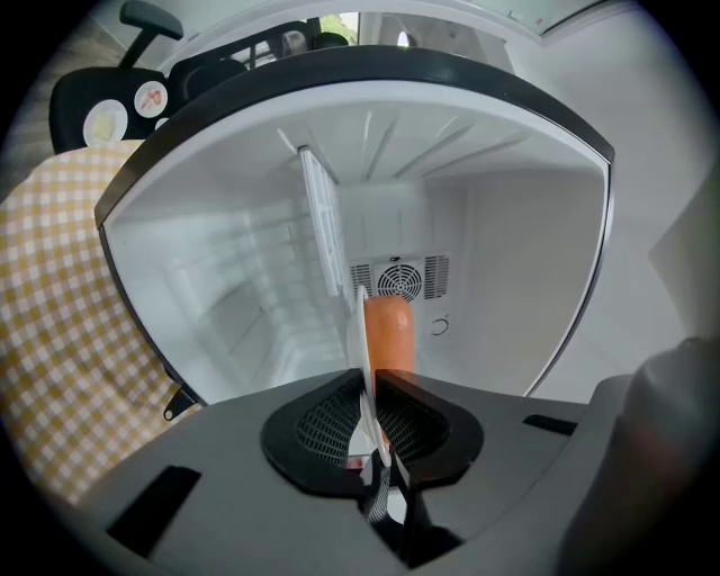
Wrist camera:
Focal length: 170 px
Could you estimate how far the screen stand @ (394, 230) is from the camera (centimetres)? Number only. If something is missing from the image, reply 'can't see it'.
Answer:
can't see it
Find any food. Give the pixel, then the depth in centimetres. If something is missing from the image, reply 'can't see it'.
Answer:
(390, 330), 11.9 cm
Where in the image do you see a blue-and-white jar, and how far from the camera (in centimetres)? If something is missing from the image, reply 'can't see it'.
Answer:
can't see it
